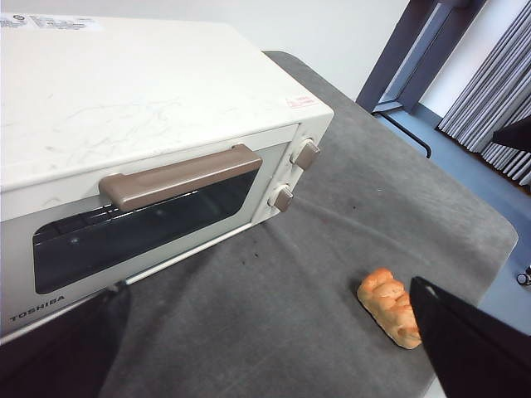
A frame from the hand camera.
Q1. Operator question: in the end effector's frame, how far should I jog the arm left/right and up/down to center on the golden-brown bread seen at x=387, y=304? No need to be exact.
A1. 6 inches right, then 9 inches down.

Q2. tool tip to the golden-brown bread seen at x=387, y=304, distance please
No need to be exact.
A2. 16 inches.

